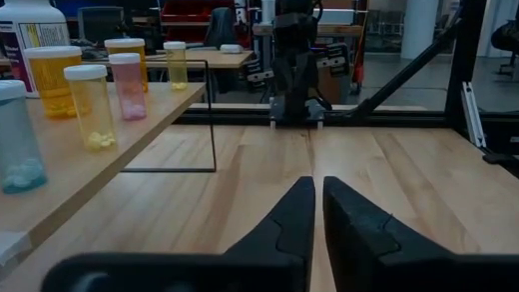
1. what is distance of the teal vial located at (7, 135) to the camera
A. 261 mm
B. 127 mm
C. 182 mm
C.
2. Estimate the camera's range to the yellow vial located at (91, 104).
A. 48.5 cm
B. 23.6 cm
B.
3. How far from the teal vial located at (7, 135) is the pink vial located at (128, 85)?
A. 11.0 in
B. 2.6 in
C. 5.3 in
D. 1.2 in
C.
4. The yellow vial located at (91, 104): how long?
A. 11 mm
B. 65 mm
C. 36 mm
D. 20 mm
B.
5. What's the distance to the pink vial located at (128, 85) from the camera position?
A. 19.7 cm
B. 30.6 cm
B.
